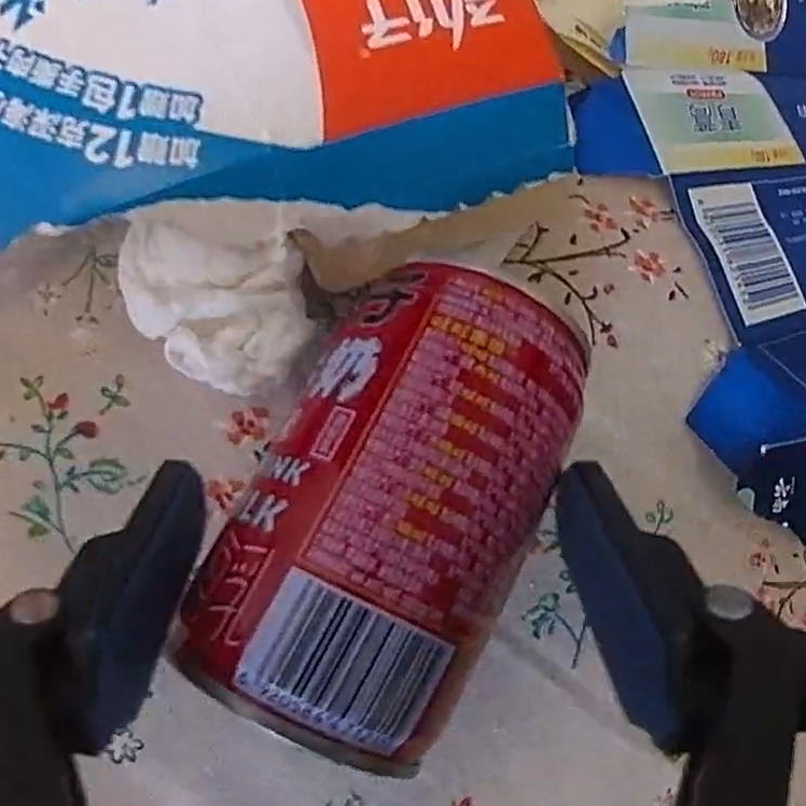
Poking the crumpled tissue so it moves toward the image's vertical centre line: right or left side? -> Left.
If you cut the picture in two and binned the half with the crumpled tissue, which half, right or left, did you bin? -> Left.
